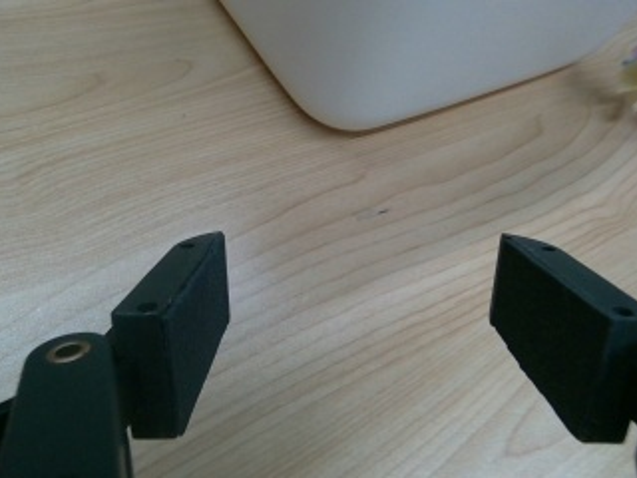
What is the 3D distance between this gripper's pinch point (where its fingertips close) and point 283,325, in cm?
6.0

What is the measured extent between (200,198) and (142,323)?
11.8cm

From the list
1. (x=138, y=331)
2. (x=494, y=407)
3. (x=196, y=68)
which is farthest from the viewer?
(x=196, y=68)

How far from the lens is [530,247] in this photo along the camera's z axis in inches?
3.63

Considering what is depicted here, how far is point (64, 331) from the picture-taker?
0.472ft

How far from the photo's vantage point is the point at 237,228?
0.586 ft

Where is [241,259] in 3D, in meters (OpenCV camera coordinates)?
(-0.031, 0.008, 0.172)

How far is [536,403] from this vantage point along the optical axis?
0.170 m

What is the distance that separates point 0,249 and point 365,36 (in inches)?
6.01

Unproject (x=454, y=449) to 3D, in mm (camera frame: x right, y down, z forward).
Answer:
(49, 76, 155)

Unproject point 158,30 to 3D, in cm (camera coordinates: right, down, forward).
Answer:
(-8.3, -10.8, 22.3)

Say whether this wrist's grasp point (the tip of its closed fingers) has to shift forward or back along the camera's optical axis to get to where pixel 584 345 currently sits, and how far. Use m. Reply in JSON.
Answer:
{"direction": "back", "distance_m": 0.041}

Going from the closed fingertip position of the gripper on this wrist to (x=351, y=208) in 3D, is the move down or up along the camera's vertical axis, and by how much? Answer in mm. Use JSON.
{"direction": "up", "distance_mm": 22}

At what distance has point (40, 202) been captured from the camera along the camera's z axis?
16.4 centimetres

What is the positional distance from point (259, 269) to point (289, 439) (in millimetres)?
63

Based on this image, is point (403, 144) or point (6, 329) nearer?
point (6, 329)

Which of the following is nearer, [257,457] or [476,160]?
[257,457]

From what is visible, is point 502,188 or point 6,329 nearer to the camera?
point 6,329

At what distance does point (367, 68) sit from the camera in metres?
0.176

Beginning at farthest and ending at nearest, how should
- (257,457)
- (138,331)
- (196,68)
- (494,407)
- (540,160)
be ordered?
1. (540,160)
2. (196,68)
3. (494,407)
4. (257,457)
5. (138,331)

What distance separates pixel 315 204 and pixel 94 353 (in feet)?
0.445

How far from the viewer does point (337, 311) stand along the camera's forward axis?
171mm

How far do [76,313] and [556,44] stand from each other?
27.0 cm

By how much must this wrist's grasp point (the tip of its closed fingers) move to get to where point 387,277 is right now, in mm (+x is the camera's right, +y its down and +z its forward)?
(19, 9, 70)

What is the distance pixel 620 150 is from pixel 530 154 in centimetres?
7.1

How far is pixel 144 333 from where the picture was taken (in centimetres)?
6.9

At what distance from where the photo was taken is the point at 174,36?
223mm
